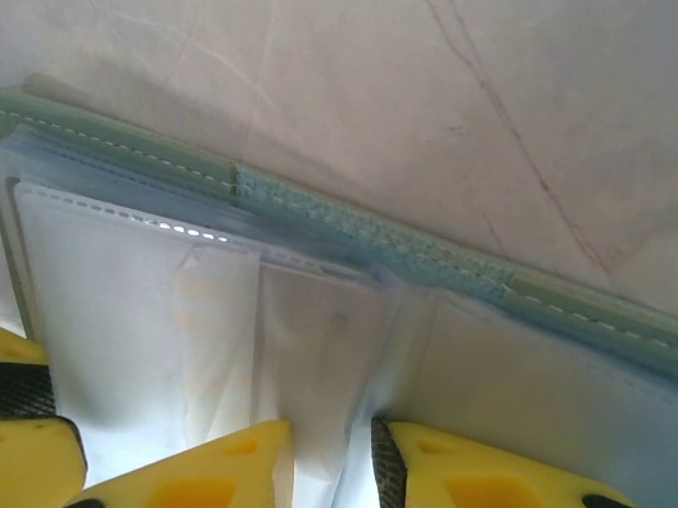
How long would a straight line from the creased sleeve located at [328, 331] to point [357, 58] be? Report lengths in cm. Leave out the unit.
4.1
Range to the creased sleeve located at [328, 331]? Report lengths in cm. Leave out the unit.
8.1
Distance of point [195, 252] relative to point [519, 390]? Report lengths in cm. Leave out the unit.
5.4
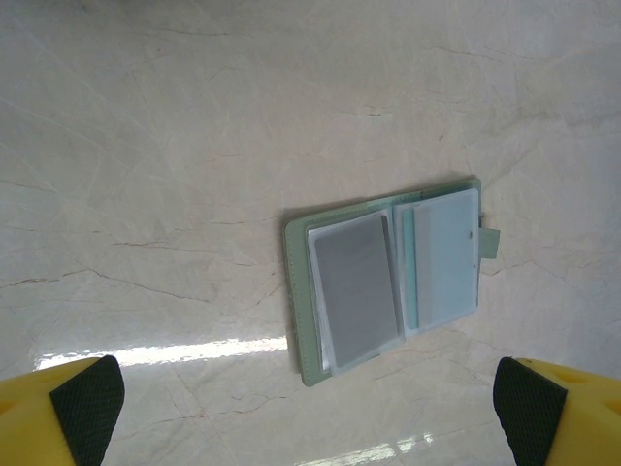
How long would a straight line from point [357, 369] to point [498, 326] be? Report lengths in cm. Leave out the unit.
14.6
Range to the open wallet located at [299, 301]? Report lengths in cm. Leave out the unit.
21.7
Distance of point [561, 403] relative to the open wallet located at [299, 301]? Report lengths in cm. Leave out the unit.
15.6
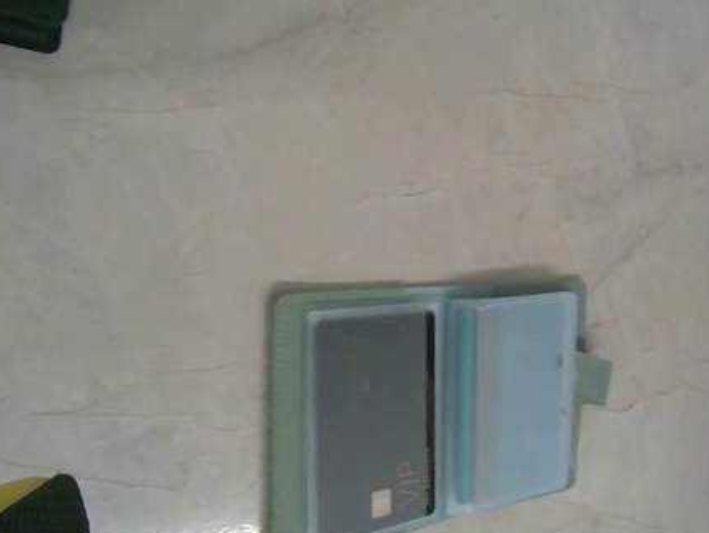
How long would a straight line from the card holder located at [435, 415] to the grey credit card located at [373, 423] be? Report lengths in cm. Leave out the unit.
2.9
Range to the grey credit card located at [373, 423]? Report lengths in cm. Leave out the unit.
25.7
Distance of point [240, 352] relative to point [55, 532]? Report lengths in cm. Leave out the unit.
15.1
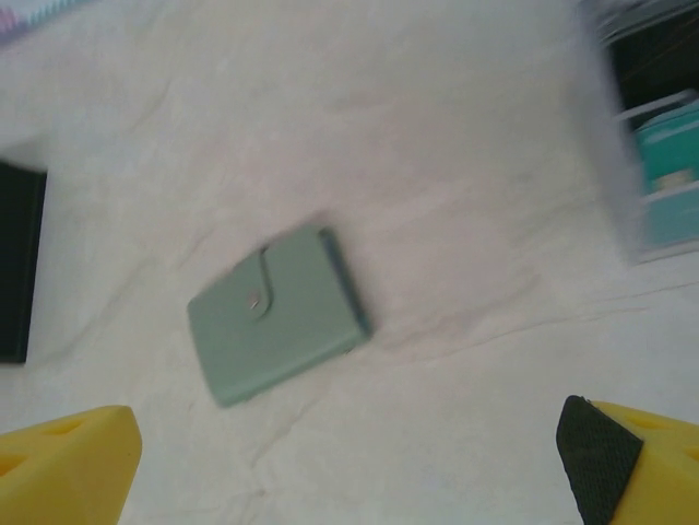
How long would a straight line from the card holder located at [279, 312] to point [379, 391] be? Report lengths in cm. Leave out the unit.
7.3
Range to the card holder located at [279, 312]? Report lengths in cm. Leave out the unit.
25.2
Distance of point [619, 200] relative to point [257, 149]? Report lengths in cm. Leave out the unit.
22.0
